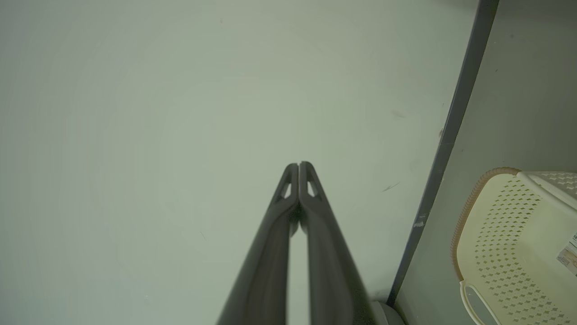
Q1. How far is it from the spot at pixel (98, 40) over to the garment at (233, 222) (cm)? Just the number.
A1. Not visible

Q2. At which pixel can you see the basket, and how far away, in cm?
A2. (510, 244), 44.4 centimetres

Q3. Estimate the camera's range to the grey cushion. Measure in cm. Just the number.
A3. No grey cushion in this image

